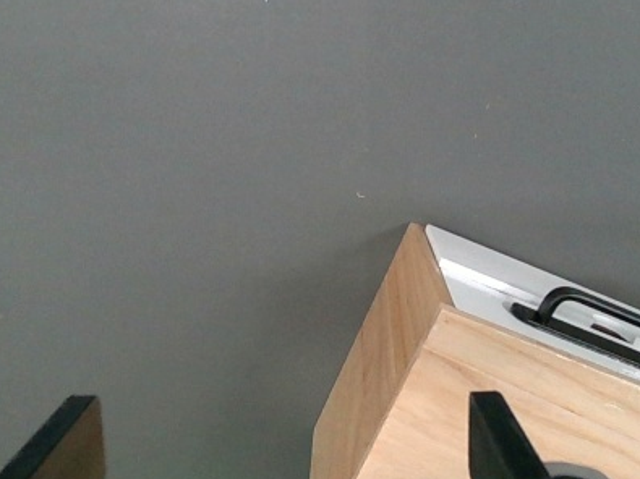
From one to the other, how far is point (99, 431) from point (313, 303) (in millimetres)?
500

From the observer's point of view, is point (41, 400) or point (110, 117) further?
point (41, 400)

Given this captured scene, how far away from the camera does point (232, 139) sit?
60.5 cm

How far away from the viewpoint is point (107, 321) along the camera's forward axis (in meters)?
0.670

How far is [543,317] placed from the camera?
47.2 centimetres

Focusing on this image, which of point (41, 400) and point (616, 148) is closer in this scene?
point (616, 148)

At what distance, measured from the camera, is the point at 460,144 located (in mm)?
596

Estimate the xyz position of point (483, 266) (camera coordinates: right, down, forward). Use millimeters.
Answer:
(140, 22, 539)

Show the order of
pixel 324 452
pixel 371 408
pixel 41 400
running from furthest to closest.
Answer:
pixel 41 400 → pixel 324 452 → pixel 371 408

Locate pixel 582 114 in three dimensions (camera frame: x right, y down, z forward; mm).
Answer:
(248, -119, 582)

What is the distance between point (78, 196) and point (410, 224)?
1.092 feet

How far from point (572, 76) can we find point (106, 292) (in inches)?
20.08

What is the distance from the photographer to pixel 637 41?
0.559 meters

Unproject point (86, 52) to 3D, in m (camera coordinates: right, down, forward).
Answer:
(-0.221, -0.177, 0.584)

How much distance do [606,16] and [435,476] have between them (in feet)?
1.391

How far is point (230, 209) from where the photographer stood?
0.627m

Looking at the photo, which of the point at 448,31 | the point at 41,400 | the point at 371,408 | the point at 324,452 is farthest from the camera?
the point at 41,400

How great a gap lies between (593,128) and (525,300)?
19.3cm

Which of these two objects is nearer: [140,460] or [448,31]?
[448,31]

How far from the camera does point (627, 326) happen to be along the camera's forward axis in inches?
18.48

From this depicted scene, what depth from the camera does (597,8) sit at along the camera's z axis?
0.552 metres

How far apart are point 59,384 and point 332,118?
41.6 centimetres

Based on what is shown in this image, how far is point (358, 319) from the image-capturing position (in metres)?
0.657
